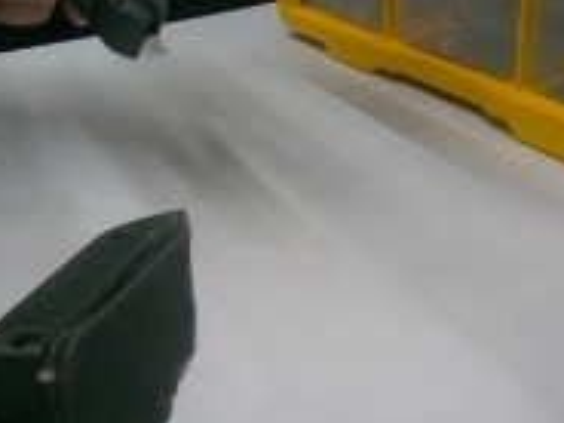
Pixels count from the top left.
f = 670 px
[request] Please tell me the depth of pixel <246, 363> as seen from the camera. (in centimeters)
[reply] ~23.9 cm
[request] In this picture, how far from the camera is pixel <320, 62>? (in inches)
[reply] ~19.6 in
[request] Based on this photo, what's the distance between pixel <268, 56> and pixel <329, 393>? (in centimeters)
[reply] ~35.3 cm
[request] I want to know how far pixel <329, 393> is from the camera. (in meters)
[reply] ~0.221 m
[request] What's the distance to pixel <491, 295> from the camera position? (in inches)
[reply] ~9.9 in
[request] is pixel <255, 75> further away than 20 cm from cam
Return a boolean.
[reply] true
